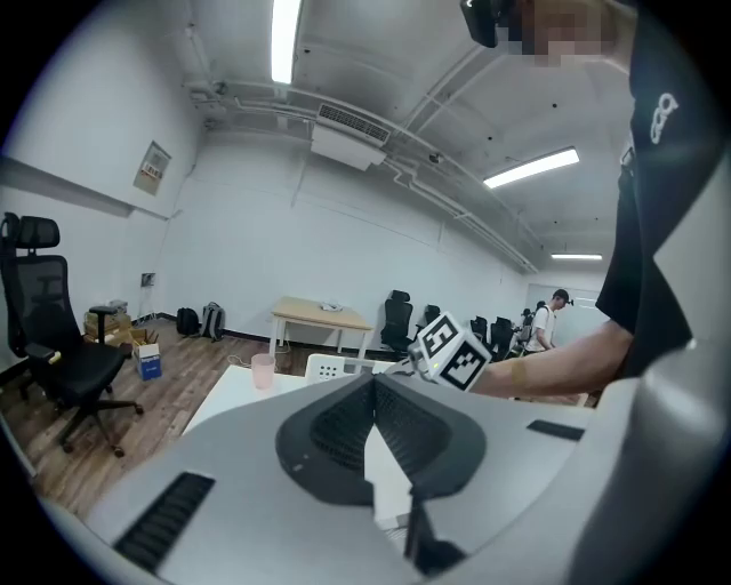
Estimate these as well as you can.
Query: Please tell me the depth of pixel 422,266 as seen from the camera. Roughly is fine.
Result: 3.0 m.
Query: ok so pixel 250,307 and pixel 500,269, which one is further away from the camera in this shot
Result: Pixel 500,269.
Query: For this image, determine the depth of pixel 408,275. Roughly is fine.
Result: 3.0 m.
